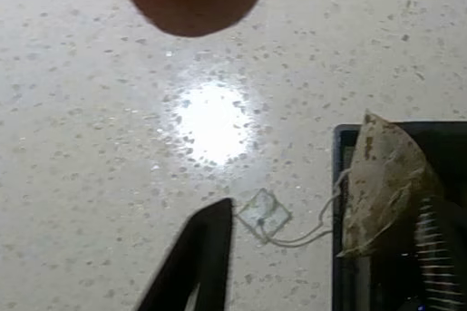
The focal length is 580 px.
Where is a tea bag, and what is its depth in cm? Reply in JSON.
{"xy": [394, 180], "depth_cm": 18.5}
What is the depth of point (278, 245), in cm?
29.2
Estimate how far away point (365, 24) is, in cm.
29.8
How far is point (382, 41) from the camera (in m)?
0.297
